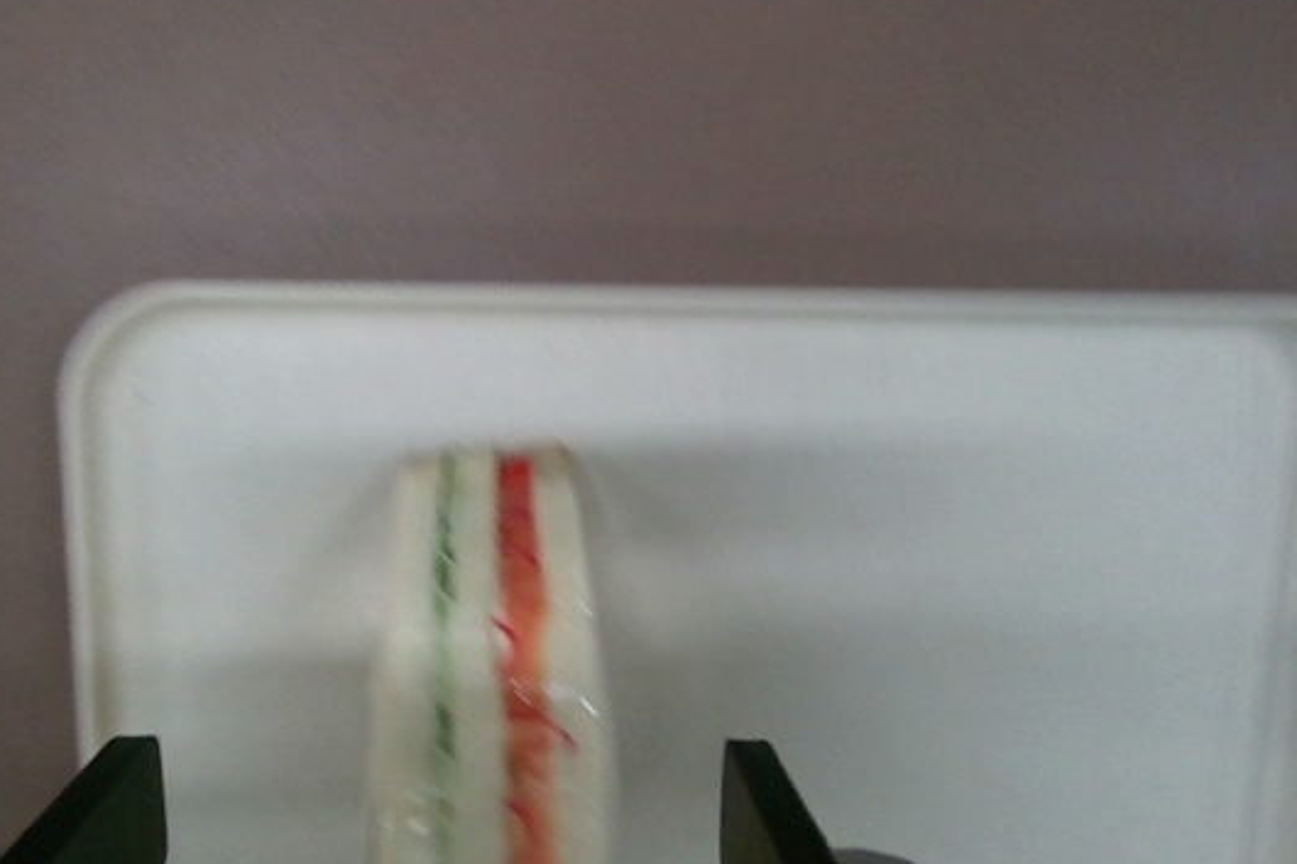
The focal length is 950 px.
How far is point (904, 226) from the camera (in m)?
0.274
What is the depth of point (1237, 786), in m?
0.303
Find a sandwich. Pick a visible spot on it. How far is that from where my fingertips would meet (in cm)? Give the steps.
Where the fingertips would meet: pixel (450, 752), depth ≈ 16.3 cm
Sandwich: pixel (490, 728), depth ≈ 20.4 cm
Forward = object depth - fingertip depth = 20.4 - 16.3 = 4.1 cm
Right of the fingertips ≈ 0.6 cm
Down from the fingertips ≈ 0.8 cm
Straight-line distance = sqrt(forward^2 + right^2 + down^2) = sqrt(4.1^2 + 0.6^2 + 0.8^2) = 4.2 cm
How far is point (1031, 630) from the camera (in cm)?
29.2
